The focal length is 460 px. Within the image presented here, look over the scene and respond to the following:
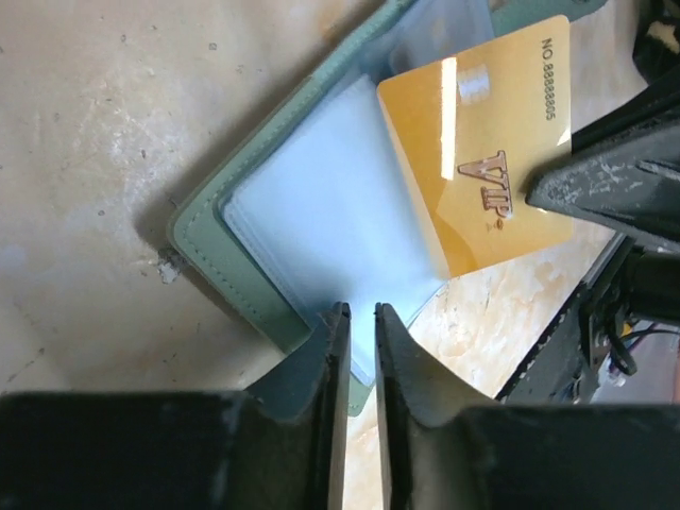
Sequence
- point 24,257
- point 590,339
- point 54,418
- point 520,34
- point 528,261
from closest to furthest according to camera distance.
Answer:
point 54,418
point 24,257
point 520,34
point 528,261
point 590,339

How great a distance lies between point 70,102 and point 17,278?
0.122ft

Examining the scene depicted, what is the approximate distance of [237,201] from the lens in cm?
12.0

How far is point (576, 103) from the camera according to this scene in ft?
0.930

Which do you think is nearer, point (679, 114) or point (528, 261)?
point (679, 114)

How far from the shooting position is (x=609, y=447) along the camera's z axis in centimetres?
3.0

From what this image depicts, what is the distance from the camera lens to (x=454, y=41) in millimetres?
165

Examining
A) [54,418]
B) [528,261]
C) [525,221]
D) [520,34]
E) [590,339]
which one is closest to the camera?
[54,418]

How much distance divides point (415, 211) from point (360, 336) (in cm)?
4.8

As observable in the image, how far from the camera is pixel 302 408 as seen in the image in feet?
0.224

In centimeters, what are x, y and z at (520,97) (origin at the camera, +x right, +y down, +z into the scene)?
(5.4, -4.7, 13.4)

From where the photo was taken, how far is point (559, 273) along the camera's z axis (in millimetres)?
305

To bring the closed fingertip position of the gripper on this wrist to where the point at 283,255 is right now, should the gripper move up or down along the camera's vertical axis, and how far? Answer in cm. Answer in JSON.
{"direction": "up", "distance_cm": 1.9}

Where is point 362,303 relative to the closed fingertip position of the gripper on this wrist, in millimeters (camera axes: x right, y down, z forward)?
(1, -3, 9)

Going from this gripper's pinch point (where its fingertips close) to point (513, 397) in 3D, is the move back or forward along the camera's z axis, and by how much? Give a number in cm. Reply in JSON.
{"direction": "forward", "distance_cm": 12.8}

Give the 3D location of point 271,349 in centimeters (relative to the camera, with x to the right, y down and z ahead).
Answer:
(-2.1, 2.9, 14.1)

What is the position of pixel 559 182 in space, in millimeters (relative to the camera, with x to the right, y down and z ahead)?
(71, -24, 145)

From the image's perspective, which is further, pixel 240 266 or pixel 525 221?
pixel 525 221

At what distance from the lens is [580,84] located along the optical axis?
0.282 metres

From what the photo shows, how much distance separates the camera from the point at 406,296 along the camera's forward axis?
0.175 meters

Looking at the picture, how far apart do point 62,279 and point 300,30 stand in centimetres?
9.0

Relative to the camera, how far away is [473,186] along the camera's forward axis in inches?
5.97

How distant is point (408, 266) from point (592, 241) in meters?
0.242

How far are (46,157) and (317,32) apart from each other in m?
0.081

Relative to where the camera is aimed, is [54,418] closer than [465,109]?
Yes

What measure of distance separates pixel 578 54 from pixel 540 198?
0.181 meters

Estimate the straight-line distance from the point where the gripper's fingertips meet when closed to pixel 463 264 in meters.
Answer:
0.048
